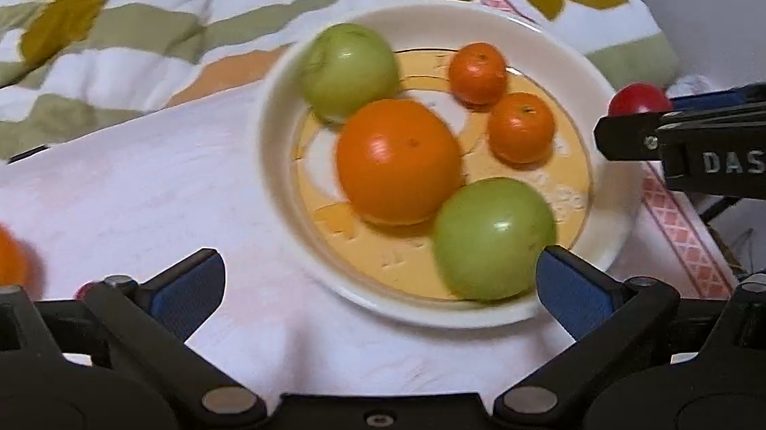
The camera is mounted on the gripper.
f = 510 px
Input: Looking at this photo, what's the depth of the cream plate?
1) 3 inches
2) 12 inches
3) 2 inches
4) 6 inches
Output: 2
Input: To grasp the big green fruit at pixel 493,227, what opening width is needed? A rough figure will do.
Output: 2 inches
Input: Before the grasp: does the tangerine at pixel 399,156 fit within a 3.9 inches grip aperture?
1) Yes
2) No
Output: 1
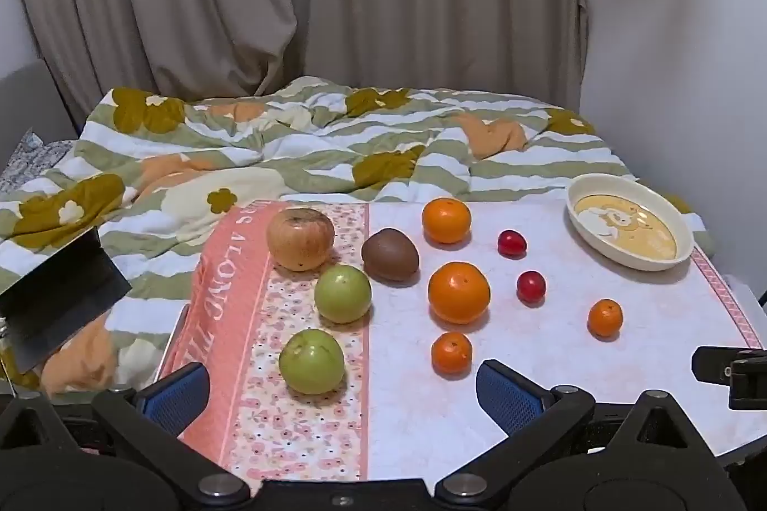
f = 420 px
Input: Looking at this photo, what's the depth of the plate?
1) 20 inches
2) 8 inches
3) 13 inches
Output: 1
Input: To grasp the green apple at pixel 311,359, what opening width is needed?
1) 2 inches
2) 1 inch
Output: 1
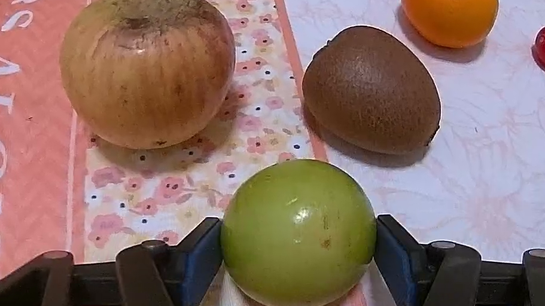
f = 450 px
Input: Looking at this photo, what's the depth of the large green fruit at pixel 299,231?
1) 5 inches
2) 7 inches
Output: 1
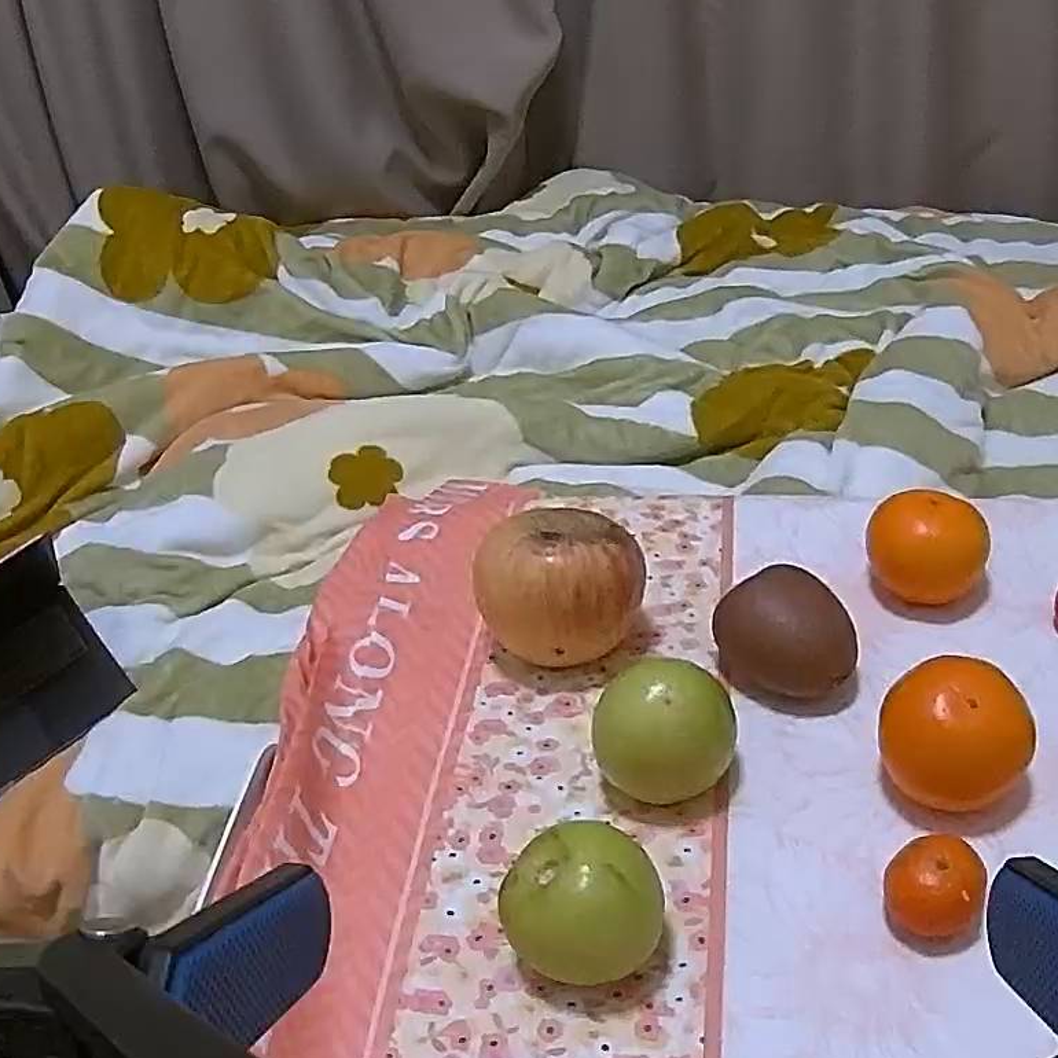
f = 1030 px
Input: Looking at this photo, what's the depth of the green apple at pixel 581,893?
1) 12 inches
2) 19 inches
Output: 1
